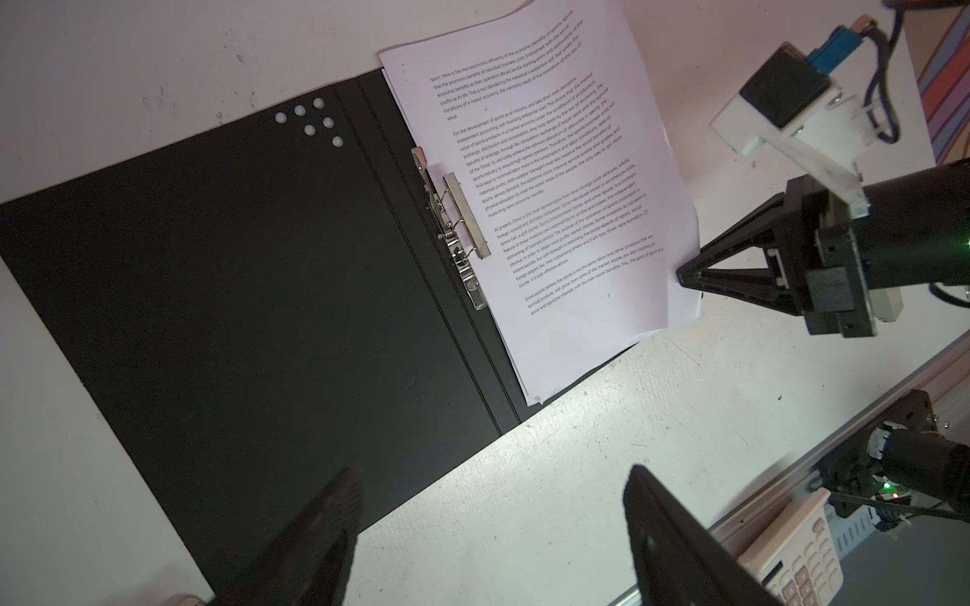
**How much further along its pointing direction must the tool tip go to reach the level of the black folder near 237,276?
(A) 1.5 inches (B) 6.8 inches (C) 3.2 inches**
B

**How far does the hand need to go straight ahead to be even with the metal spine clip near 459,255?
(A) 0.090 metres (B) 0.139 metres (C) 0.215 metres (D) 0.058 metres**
C

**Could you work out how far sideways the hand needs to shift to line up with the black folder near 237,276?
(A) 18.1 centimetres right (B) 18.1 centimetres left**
B

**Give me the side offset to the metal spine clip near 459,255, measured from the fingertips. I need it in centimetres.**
1.9 centimetres left.

